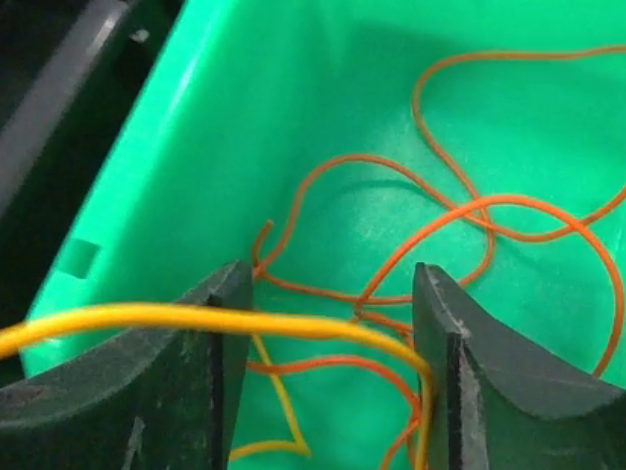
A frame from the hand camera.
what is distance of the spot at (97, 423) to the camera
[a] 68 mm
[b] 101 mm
a
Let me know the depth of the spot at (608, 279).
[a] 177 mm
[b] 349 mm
a
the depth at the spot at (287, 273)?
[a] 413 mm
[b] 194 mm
b
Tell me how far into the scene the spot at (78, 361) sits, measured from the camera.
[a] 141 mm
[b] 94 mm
b
